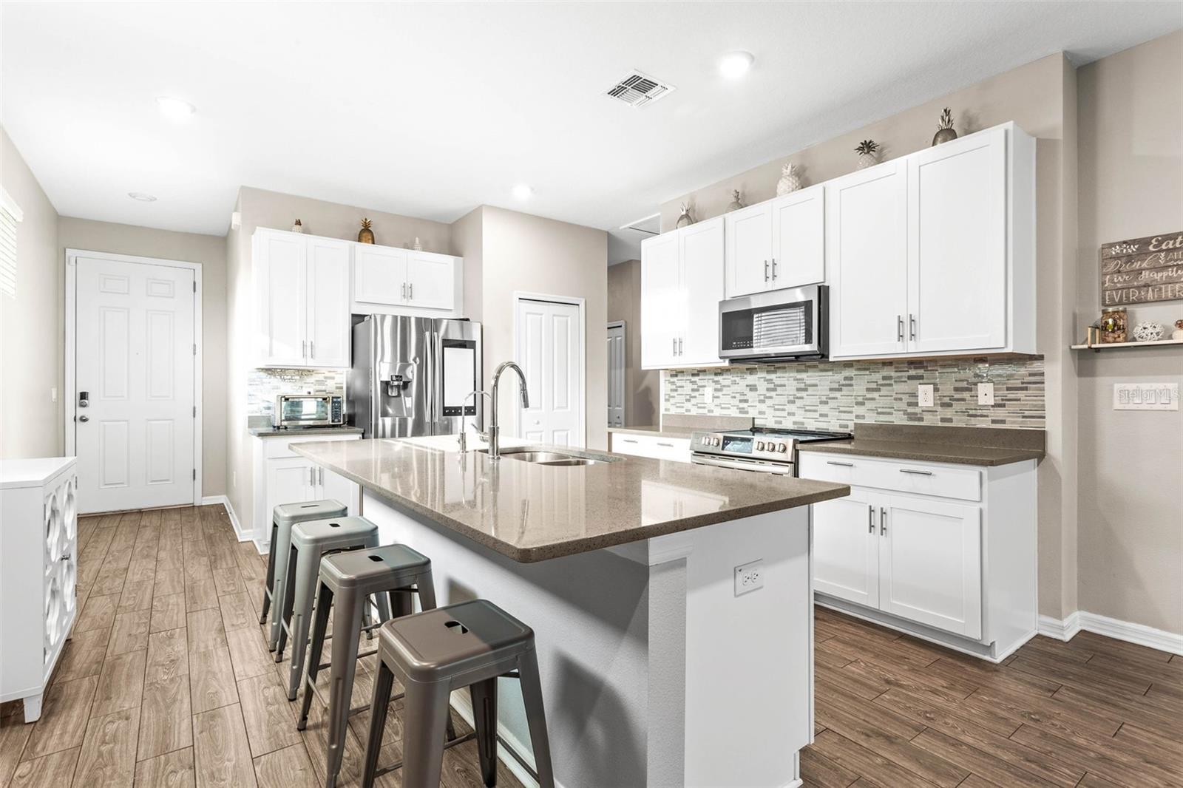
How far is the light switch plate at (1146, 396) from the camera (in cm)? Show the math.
Opposite edges: (1112, 396), (1179, 396)
True size ≈ 29.5 cm
Size in the image = 1179 - 1112 = 67 px
Focal length ≈ 600 px
Depth = focal length * true size / size in the image = 600 * 29.5 / 67 = 264.2 cm
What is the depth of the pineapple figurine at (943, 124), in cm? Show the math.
Opposite edges: (947, 107), (935, 146)
True size ≈ 20.1 cm
Size in the image = sqrt((947 - 935)^2 + (146 - 107)^2) = 41 px
Depth = focal length * true size / size in the image = 600 * 20.1 / 41 = 294.1 cm
